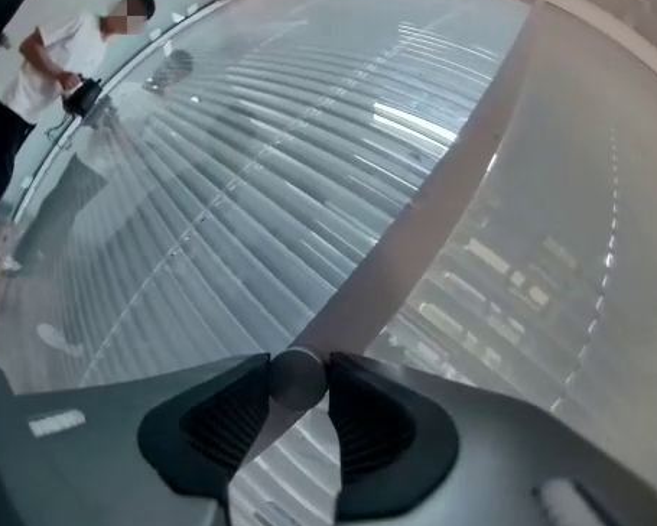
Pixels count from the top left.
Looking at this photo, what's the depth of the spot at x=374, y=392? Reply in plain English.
It's roughly 7.0 cm from the lens.
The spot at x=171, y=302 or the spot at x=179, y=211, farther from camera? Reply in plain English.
The spot at x=179, y=211.
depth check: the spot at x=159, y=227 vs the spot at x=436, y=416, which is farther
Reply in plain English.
The spot at x=159, y=227 is deeper.
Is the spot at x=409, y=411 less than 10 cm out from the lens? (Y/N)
Y
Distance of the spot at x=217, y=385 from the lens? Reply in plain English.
Estimated at 6.3 cm.
